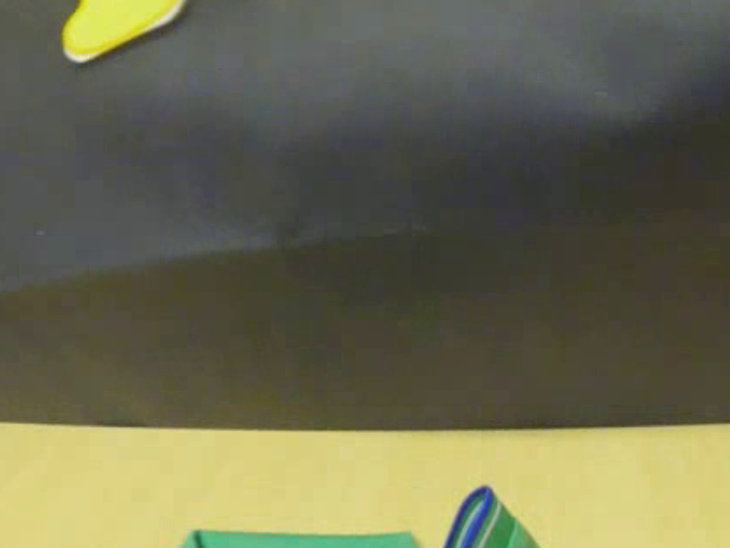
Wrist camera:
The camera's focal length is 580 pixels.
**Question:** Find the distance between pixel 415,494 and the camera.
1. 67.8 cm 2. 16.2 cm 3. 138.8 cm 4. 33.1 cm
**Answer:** 4. 33.1 cm

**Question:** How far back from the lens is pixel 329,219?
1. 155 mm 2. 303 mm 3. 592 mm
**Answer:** 2. 303 mm

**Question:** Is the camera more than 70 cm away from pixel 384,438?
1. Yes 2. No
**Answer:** 2. No

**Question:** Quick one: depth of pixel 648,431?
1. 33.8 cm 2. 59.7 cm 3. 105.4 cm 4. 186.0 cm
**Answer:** 1. 33.8 cm

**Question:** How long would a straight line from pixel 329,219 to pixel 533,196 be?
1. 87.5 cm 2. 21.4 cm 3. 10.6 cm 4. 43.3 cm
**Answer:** 3. 10.6 cm

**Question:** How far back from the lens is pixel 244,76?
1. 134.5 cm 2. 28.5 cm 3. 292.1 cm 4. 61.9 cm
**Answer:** 2. 28.5 cm

